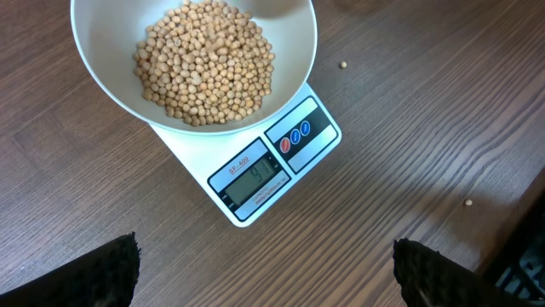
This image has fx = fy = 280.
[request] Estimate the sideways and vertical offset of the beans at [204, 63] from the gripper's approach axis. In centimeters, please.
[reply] Left: 6.1 cm; up: 3.6 cm
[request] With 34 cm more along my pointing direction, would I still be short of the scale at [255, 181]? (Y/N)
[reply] N
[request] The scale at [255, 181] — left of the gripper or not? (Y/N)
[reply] Y
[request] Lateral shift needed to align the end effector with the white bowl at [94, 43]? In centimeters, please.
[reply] Left: 12.0 cm
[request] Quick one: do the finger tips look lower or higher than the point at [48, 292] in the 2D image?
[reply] Higher
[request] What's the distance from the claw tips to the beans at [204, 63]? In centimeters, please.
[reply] 19.9 cm
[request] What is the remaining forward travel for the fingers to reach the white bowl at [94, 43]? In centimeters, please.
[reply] 12.7 cm
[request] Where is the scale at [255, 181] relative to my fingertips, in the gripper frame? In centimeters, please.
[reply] Left: 1.8 cm; down: 7.2 cm; forward: 16.3 cm
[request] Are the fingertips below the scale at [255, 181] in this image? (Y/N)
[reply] Y
